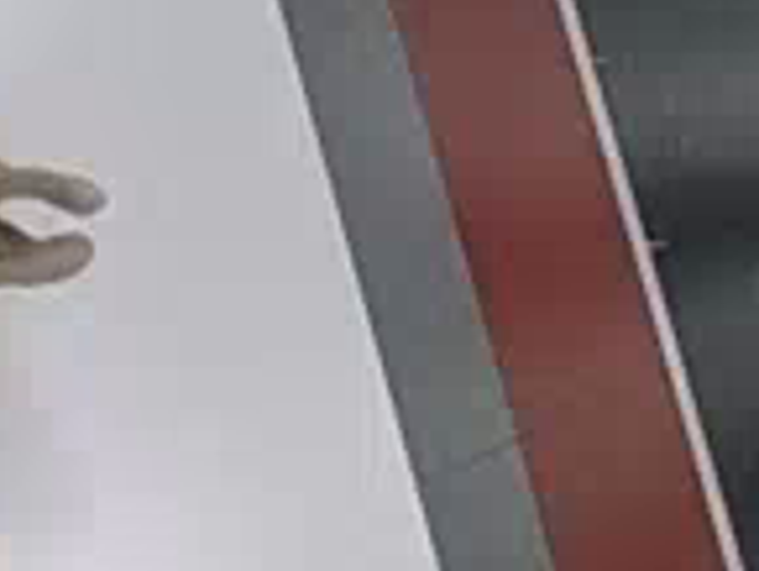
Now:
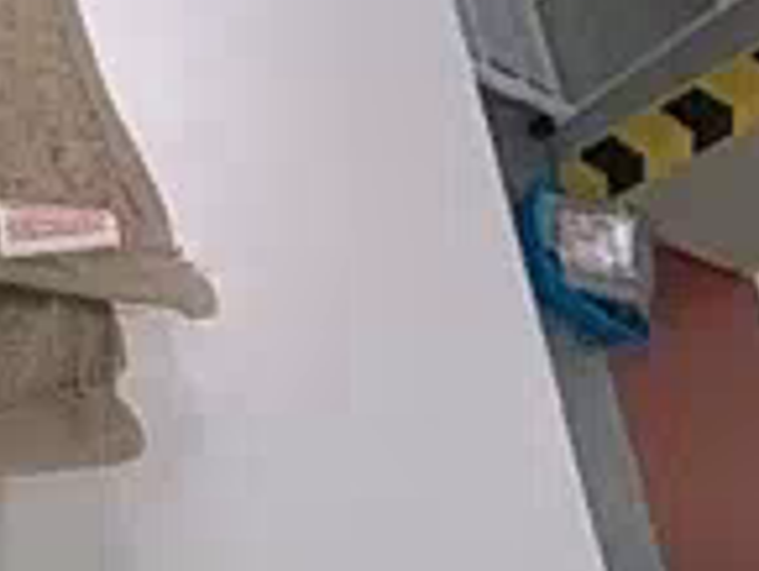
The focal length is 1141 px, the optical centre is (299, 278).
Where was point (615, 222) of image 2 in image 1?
out of view
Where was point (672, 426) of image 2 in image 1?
[441, 26]
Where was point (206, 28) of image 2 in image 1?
out of view
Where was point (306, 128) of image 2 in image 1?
out of view
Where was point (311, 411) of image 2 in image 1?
out of view
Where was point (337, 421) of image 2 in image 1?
out of view
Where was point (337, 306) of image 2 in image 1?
out of view
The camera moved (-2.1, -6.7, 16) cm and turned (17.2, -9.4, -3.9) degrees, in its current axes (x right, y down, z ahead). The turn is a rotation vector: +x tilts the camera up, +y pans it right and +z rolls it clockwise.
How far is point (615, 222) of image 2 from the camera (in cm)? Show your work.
Match in image 1: out of view, so can't triangulate
Estimated depth ≈ 205.9 cm
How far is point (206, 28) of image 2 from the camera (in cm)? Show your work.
Match in image 1: out of view, so can't triangulate
Estimated depth ≈ 32.8 cm
